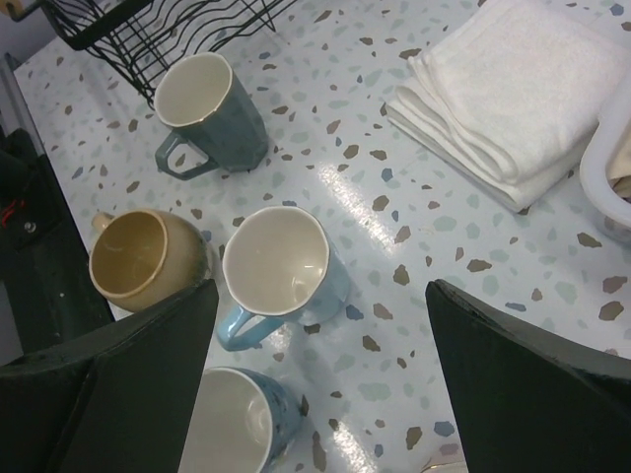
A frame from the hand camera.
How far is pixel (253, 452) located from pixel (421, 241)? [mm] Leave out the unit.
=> 236
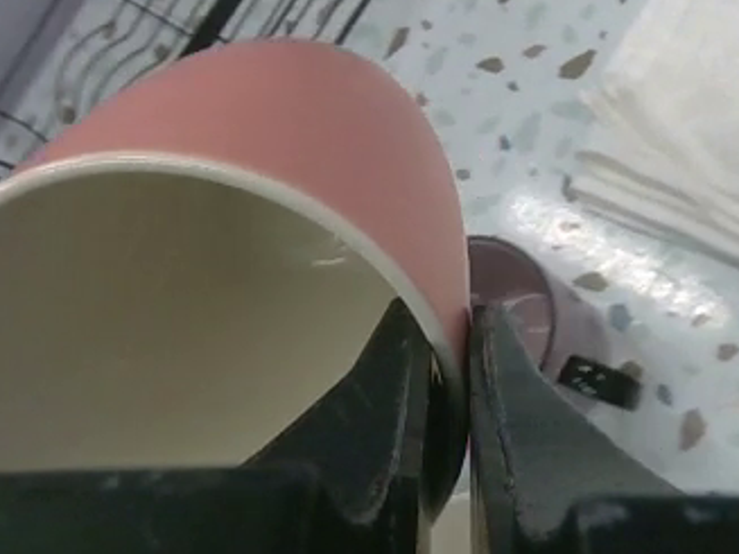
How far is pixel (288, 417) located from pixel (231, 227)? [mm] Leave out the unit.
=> 40
